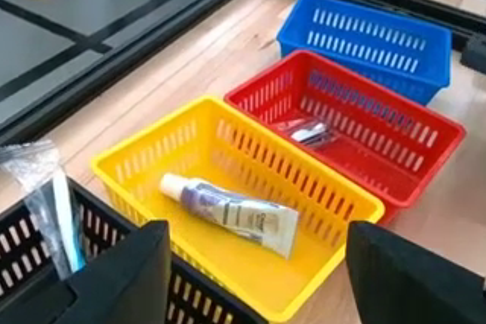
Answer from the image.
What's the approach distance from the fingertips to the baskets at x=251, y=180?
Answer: 241 mm
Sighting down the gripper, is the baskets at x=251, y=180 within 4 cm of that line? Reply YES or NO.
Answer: NO
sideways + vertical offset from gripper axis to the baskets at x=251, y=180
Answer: 14 mm to the right, 82 mm down
